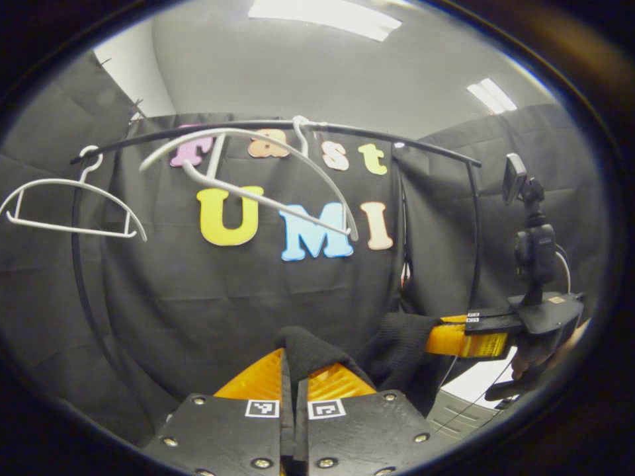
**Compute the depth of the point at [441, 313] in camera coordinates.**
approximately 1.004 m

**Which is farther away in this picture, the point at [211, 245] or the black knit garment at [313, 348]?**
the point at [211, 245]

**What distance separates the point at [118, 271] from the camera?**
approximately 0.620 m

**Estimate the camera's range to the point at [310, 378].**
approximately 0.092 m

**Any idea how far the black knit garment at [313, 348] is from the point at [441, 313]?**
approximately 1.218 m

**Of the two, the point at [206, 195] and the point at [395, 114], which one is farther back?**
the point at [395, 114]

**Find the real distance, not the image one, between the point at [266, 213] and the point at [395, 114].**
approximately 2.425 m

